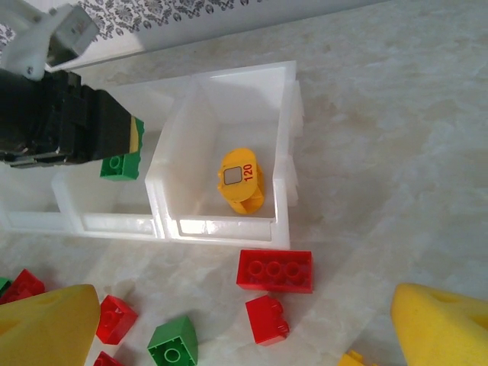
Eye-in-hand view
In the camera's view, shifting the gripper which way, left or right, would narrow the sideways gap to the green brick seen at (173, 345)? left
From the viewpoint of someone standing in front of the camera but facing away from the lens, on which side, left or right, does the green brick seen at (173, 345) sit relative to the red lego seen at (280, 271)? left
